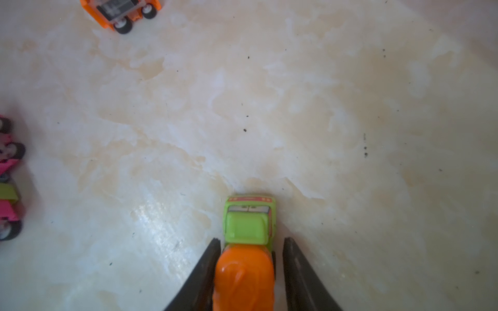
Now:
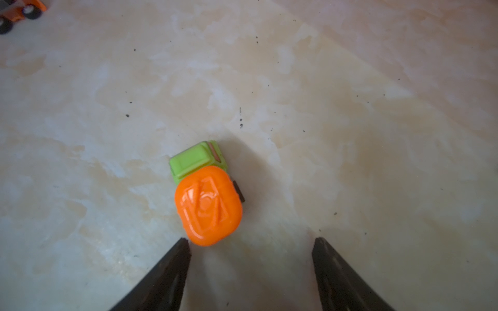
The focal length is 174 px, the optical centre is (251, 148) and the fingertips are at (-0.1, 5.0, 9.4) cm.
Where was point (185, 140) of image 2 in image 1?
[304, 164]
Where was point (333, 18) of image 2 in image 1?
[482, 29]
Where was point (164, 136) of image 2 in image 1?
[283, 157]
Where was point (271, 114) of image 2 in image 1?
[401, 145]
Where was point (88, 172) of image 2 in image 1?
[210, 185]
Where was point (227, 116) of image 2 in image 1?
[350, 142]
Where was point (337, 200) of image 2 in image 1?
[480, 256]
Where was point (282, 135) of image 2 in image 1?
[413, 172]
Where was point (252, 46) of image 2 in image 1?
[378, 60]
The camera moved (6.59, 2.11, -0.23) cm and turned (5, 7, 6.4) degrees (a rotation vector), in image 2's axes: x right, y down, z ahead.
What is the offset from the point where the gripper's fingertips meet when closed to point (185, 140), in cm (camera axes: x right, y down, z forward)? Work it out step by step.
Match in image 1: (304, 164)
Lens distortion: small
Corrected for the turn = (304, 164) rotated by (-5, -7, -6.4) degrees = (284, 174)
Parallax in x = 284 - 185 = 99 px
Pixels from centre = 284 - 251 = 33 px
Depth = (focal length * move right - pixels from centre * move ahead) / parallax = (174 * 6.59 - 33 * (-0.23)) / 99 = (1146.66 - (-7.59)) / 99 = 1154.25 / 99 = 11.7 cm
Right of the camera = (x - centre x) * depth / focal length = (185 - 251) * 11.7 / 174 = -4.4 cm
Down from the camera = (y - centre y) * depth / focal length = (140 - 148) * 11.7 / 174 = -0.5 cm
Offset = (right, down, depth) - fingertips = (-4.4, -0.5, 11.7) - (-0.1, 5.0, 9.4) = (-4.3, -5.5, 2.3) cm
Between the fingers? no
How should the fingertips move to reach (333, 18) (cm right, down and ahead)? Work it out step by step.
Match in image 1: (482, 29)
Lens distortion: small
Corrected for the turn = (482, 29) rotated by (-5, -7, -6.4) degrees = (411, 44)
Parallax in x = 411 - 333 = 78 px
Pixels from centre = 411 - 251 = 160 px
Depth = (focal length * move right - pixels from centre * move ahead) / parallax = (174 * 6.59 - 160 * (-0.23)) / 78 = (1146.66 - (-36.8)) / 78 = 1183.46 / 78 = 15.2 cm
Right of the camera: about 7.2 cm
Down from the camera: about -10.5 cm
Offset = (right, down, depth) - fingertips = (7.2, -10.5, 15.2) - (-0.1, 5.0, 9.4) = (7.3, -15.5, 5.8) cm
Between the fingers? no
